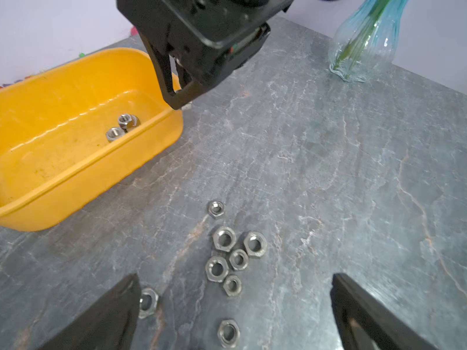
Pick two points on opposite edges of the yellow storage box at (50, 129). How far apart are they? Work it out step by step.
Physical size ≈ 17.0 cm
Endpoints: (31, 78), (81, 207)
Size in the image = √((81 − 31)² + (207 − 78)²) = 138 px
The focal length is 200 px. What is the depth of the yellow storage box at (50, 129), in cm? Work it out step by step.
Depth = focal length × physical size ÷ size in the image = 200 × 17.0 ÷ 138 = 24.6 cm
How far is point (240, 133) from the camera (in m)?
0.305
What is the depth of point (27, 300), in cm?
18.4
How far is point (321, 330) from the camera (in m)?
0.182
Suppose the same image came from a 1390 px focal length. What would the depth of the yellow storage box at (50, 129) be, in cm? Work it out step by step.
Depth = focal length × physical size ÷ size in the image = 1390 × 17.0 ÷ 138 = 171.2 cm
